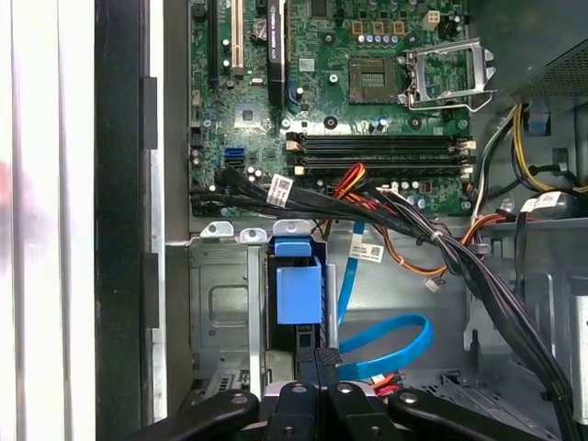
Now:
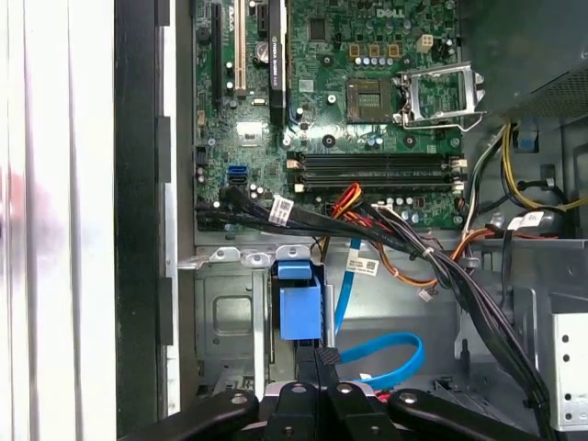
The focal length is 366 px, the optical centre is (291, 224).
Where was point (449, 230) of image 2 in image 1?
[457, 216]
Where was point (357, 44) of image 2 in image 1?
[360, 21]
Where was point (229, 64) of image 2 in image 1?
[225, 42]
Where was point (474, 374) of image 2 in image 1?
[483, 368]
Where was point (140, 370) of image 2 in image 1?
[122, 355]
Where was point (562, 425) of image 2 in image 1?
[586, 418]
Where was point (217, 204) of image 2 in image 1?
[213, 188]
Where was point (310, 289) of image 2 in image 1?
[310, 269]
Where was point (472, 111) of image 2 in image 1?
[481, 90]
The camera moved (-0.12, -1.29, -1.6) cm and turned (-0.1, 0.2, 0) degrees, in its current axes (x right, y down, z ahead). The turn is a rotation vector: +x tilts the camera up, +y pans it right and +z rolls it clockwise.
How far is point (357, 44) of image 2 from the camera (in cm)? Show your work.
Match in image 1: (360, 21)
Lens distortion: small
Without the rotation = (360, 21) rotated by (0.1, -0.2, 0) degrees = (359, 20)
Parallax in y = 20 - 44 = -24 px
Pixels from centre = 20 - 224 = -204 px
Depth = (focal length * move down - pixels from centre * move ahead) / parallax = (366 * (-1.29) - (-204) * (-1.6)) / (-24) = (-472.14 - 326.4) / (-24) = -798.54 / (-24) = 33.3 cm
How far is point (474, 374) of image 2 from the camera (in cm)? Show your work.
Match in image 1: (483, 368)
Lens distortion: small
Without the rotation = (483, 368) rotated by (0.1, -0.2, 0) degrees = (481, 367)
Parallax in x = 481 - 474 = 7 px, too small to triangulate
Depth: about 33.0 cm
